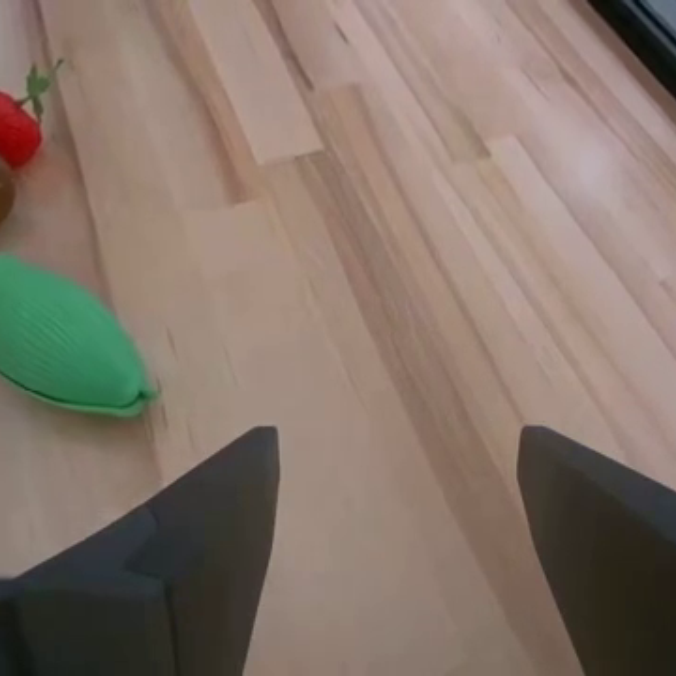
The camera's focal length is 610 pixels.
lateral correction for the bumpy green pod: left
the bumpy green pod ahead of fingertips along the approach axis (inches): 5.0
